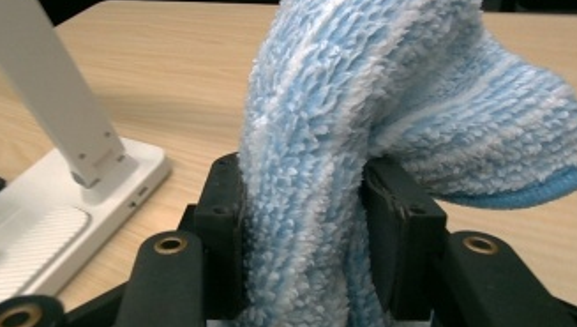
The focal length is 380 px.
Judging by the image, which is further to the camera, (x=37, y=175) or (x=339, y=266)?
(x=37, y=175)

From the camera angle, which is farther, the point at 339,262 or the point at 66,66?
the point at 66,66

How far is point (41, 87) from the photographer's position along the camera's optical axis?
8.44 inches

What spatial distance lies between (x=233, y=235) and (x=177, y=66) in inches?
15.91

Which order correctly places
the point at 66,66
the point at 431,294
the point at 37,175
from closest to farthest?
the point at 431,294 < the point at 66,66 < the point at 37,175

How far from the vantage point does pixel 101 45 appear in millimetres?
520

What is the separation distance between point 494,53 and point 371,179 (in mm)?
41

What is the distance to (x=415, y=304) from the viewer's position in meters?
0.079

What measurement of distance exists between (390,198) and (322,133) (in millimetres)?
19

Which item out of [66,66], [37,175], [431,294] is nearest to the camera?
[431,294]

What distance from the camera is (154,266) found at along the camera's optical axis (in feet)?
0.208

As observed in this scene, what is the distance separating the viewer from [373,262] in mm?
88

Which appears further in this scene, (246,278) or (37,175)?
(37,175)

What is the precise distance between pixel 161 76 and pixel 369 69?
39.1cm

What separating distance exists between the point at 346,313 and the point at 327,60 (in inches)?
2.14

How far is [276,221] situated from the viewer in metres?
0.081

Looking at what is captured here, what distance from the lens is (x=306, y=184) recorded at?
0.080 meters

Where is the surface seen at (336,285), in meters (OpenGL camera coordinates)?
(0.010, -0.026, -0.083)

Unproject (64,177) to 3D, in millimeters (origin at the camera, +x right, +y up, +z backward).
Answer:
(-181, -11, -298)

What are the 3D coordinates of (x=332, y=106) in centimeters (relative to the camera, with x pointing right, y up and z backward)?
(0.9, 1.1, -7.8)

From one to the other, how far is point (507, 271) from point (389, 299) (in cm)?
2.4

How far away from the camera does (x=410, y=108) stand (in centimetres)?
9.0

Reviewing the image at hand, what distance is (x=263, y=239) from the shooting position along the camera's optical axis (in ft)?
0.270
